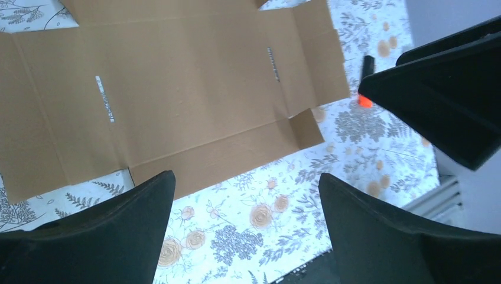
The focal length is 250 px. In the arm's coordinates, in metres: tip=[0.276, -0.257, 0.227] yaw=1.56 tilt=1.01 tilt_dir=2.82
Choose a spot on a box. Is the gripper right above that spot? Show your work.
Box: pixel (214, 70)
Going straight down, the gripper lands at: (177, 167)
Error right in the picture ≈ 0.049 m
Error up in the picture ≈ 0.143 m
Picture right, in the arm's axes = (cos(yaw), sin(yaw)) = (cos(1.56), sin(1.56)) = (0.011, 1.000)
Picture up, in the arm's axes = (-sin(yaw), cos(yaw)) = (-1.000, 0.011)
Move = error right · picture right + error up · picture up = 0.049 · (0.011, 1.000) + 0.143 · (-1.000, 0.011) = (-0.142, 0.051) m
Target = tip + move = (0.276, -0.257) + (-0.142, 0.051) = (0.134, -0.206) m
Distance to move = √((-0.142)² + 0.051²) = 0.151 m
Lined up (within 0.02 m)? 0.151 ≥ 0.02, so no
